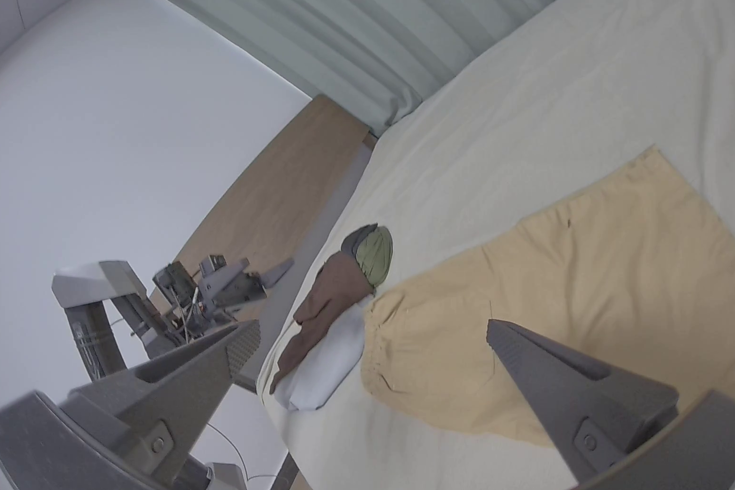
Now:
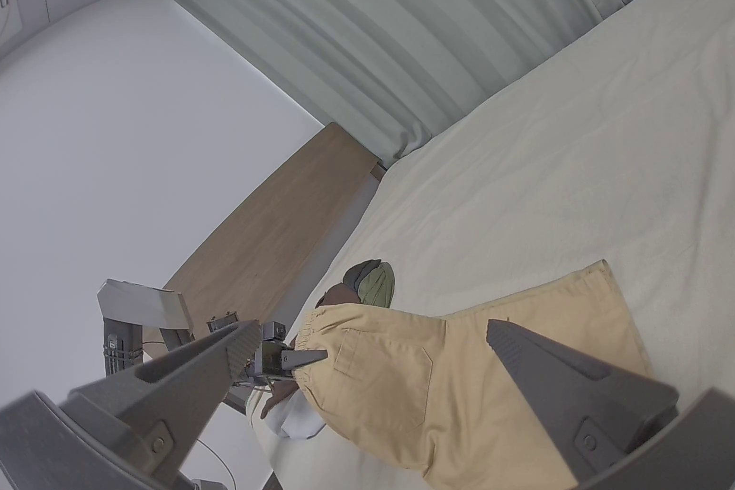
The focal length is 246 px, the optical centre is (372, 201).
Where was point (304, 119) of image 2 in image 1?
[292, 93]
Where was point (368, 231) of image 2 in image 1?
[364, 198]
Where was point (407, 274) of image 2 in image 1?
[404, 234]
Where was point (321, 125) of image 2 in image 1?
[308, 98]
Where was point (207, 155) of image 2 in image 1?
[196, 138]
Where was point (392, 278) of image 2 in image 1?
[389, 240]
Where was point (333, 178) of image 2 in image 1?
[325, 150]
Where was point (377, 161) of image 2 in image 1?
[368, 130]
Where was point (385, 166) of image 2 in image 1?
[376, 134]
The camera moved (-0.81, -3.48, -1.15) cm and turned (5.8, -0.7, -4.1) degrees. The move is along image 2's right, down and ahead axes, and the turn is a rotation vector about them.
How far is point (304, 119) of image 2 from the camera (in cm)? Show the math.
In image 1: (292, 93)
Lens distortion: too large to triangulate
Estimated depth ~ 148.5 cm
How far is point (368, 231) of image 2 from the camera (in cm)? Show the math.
In image 1: (364, 198)
Lens distortion: small
With the camera's turn undone = (364, 198) rotated by (-5.8, 0.7, 4.1) degrees = (366, 222)
Shift in y = 222 - 231 = -9 px, too small to triangulate
Estimated depth ~ 99.8 cm
